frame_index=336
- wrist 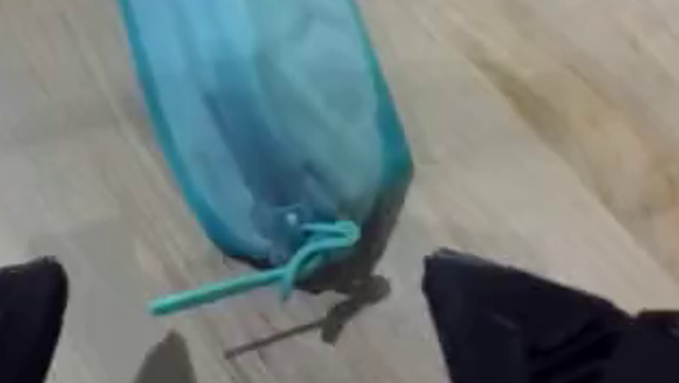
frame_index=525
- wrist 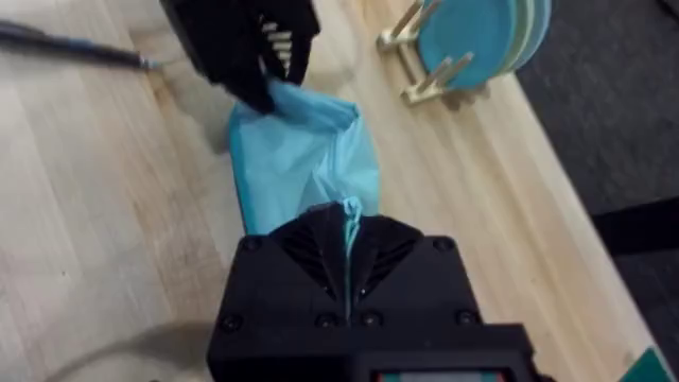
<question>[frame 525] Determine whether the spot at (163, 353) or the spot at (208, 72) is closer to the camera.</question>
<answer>The spot at (208, 72).</answer>
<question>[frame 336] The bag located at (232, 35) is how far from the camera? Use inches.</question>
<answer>9 inches.</answer>
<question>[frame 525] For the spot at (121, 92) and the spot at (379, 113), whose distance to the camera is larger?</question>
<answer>The spot at (379, 113).</answer>
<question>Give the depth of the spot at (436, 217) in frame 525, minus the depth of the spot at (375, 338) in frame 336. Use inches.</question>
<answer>5 inches.</answer>
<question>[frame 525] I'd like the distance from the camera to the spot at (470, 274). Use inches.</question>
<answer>15 inches.</answer>
